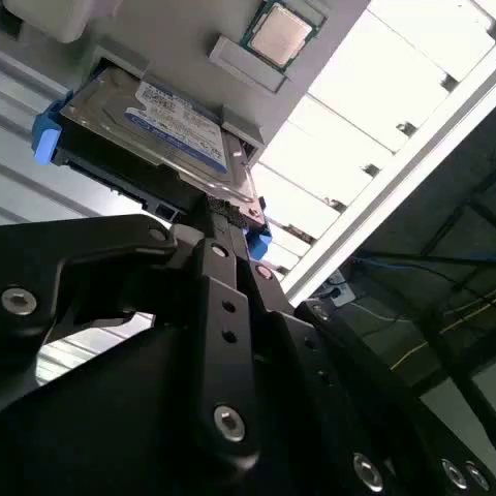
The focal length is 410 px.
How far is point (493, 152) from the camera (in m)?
1.138
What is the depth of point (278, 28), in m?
0.267
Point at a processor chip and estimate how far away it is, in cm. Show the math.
Position in the image: (282, 33)
Edges: (260, 22), (299, 50)
Size in the image = sqrt((299 - 260)**2 + (50 - 22)**2) = 48 px
Real size ~ 3.3 cm
Depth = focal length * real size / size in the image = 410 * 3.3 / 48 = 28.2 cm
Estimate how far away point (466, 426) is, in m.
1.438
